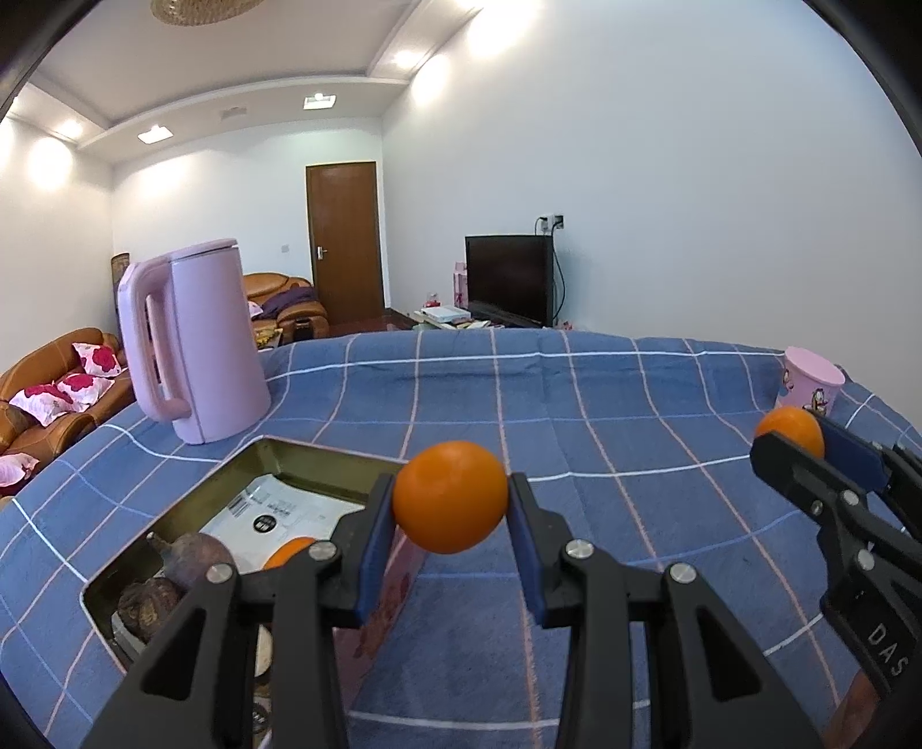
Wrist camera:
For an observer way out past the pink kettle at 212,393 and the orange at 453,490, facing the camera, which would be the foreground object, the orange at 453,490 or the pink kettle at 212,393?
the pink kettle
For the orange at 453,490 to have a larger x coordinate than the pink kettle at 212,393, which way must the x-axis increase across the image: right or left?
right
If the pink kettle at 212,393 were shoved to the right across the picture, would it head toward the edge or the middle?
the middle
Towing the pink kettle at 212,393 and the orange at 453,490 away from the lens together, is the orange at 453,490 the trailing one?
yes
